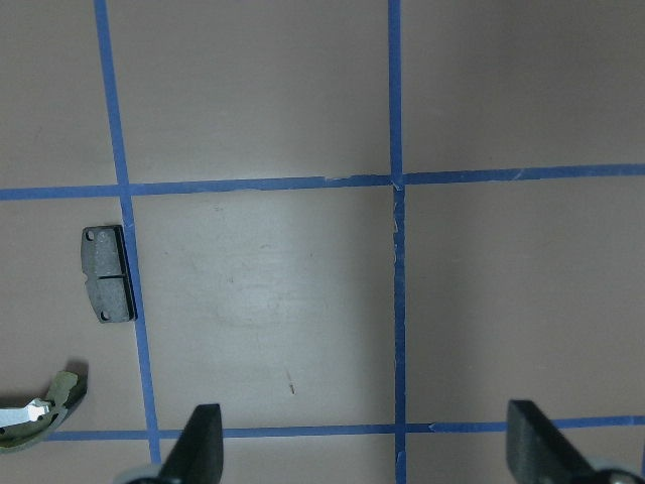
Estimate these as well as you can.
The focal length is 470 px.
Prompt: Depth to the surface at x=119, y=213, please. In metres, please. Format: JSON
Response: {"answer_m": 0.416}

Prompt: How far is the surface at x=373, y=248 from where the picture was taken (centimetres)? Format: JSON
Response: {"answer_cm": 41.9}

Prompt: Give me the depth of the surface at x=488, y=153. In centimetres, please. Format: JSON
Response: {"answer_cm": 40.1}

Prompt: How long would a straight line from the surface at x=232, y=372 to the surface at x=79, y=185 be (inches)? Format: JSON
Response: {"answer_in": 8.6}

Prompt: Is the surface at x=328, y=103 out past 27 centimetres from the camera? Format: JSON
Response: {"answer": true}

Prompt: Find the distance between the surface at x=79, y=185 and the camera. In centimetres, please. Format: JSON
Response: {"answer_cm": 41.2}

